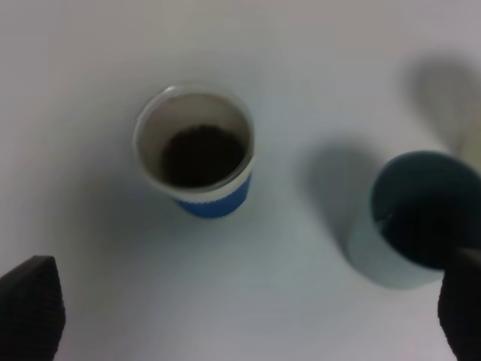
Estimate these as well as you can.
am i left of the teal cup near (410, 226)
Yes.
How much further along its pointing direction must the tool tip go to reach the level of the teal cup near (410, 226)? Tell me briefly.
It's 196 millimetres.
